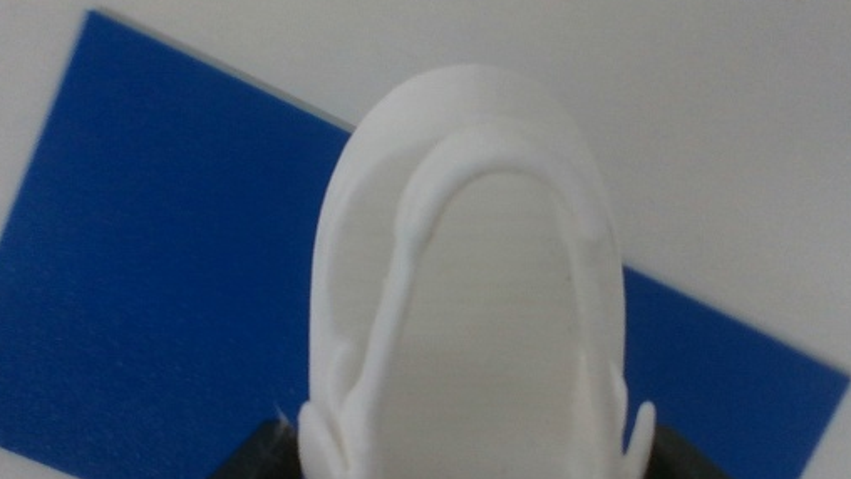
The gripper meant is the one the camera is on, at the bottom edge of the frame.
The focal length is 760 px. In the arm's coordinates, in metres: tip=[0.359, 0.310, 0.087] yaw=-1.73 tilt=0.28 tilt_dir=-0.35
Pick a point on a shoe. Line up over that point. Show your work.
Shoe: at (471, 334)
Where the gripper would land: (459, 476)
Offset right in the image: about 0.003 m
Offset up in the image: about 0.021 m
Image right, in the arm's axes = (cos(yaw), sin(yaw)) = (cos(-1.73), sin(-1.73)) = (-0.159, -0.987)
Image up, in the arm's axes = (-sin(yaw), cos(yaw)) = (0.987, -0.159)
Move = offset right * image right + offset up * image up = 0.003 * (-0.159, -0.987) + 0.021 * (0.987, -0.159) = (0.020, -0.006) m
Goal = tip + move = (0.359, 0.310) + (0.020, -0.006) = (0.379, 0.304) m
Distance to move = sqrt(0.020^2 + (-0.006)^2) = 0.021 m
Lined up already (within 0.02 m)? 0.021 >= 0.02, so no
